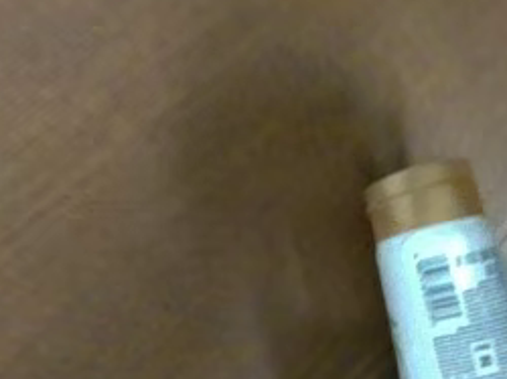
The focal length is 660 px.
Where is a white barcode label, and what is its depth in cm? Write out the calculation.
Pixel: (441, 298)
Endpoints: (430, 257), (447, 319)
Size in the image = √((447 − 430)² + (319 − 257)²) = 64 px
Physical size ≈ 2.6 cm
Depth = focal length × physical size / size in the image = 660 × 2.6 / 64 = 26.8 cm
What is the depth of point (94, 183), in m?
0.295
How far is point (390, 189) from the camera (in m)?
0.273
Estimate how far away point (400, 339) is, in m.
0.270
